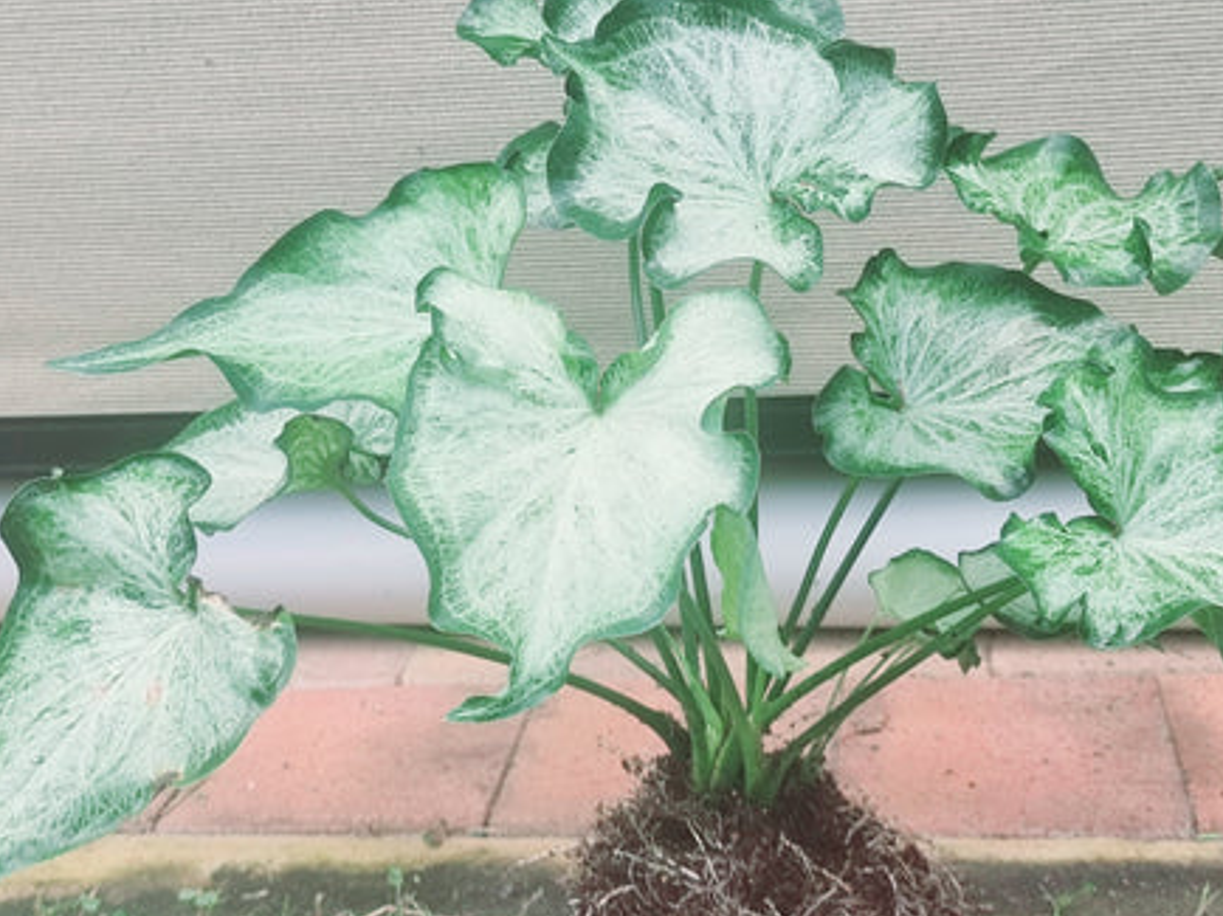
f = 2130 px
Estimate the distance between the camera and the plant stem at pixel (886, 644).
around 54.2 cm
